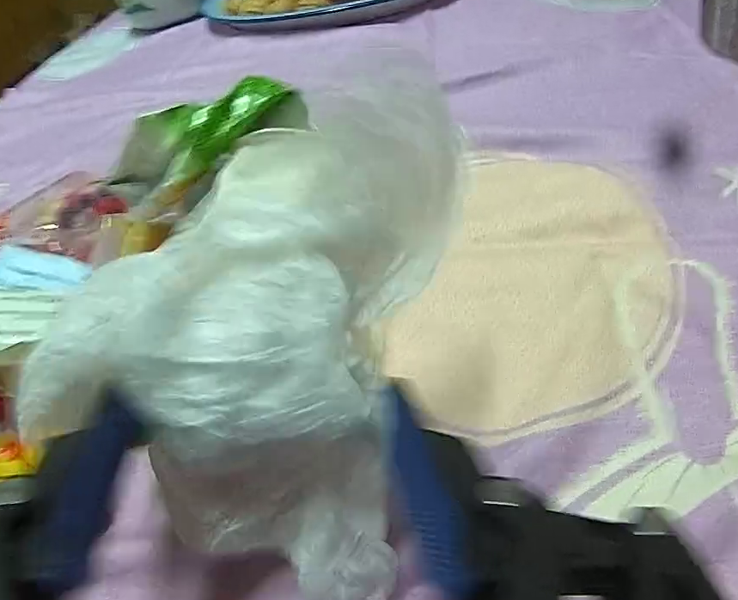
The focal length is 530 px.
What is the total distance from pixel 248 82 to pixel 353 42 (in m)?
0.28

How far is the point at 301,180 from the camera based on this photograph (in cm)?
11.5

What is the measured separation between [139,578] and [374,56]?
1.195 ft

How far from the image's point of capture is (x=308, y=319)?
104 mm

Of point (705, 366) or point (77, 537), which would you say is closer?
point (77, 537)

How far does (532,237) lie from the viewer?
0.726ft

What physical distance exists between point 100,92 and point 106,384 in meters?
0.46

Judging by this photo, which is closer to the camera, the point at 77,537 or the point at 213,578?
the point at 77,537

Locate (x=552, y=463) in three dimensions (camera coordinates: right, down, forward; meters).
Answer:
(0.059, 0.051, 0.155)

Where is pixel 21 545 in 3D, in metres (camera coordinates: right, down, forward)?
(-0.048, 0.038, 0.059)

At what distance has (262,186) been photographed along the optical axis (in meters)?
0.11

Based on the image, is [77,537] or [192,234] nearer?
[77,537]

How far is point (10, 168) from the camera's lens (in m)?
0.37

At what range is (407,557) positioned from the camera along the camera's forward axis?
0.14 meters

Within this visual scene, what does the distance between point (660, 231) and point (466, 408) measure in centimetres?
12.4

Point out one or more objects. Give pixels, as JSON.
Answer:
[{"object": "crumpled clear plastic bag", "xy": [258, 325]}]

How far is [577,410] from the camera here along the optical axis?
0.543 feet

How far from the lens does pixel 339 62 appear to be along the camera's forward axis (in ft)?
1.24
